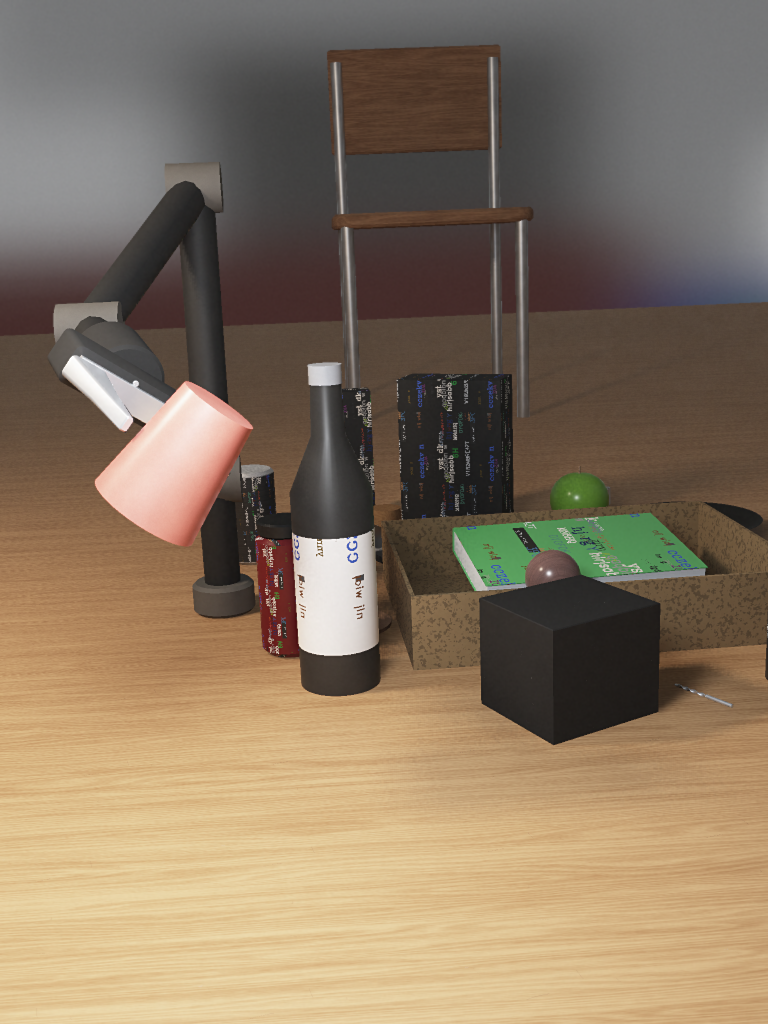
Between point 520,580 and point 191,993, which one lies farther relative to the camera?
point 520,580

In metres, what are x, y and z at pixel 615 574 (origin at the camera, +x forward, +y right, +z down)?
(1.171, 0.242, 0.065)

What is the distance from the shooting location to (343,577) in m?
1.004

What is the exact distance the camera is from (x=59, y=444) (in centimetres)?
242.5

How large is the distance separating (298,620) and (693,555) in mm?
453

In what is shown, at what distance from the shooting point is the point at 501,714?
3.196 ft

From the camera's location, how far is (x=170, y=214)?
45.18 inches

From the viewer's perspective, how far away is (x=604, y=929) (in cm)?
67.2

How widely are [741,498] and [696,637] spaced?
0.662 metres

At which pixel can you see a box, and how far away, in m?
(455, 444), 1.509 m

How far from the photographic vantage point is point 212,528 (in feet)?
4.081

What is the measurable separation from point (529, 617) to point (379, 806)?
203 millimetres

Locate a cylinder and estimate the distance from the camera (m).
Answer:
[386, 513], 1.606 m

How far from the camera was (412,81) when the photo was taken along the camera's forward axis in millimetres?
2714

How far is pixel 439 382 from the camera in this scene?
4.909 feet

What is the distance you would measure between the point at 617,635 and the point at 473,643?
0.192m

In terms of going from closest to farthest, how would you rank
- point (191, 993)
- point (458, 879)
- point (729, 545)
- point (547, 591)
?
point (191, 993)
point (458, 879)
point (547, 591)
point (729, 545)

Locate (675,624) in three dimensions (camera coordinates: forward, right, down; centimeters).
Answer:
(109.9, 28.7, 11.1)

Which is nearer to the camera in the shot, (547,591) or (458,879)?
(458,879)
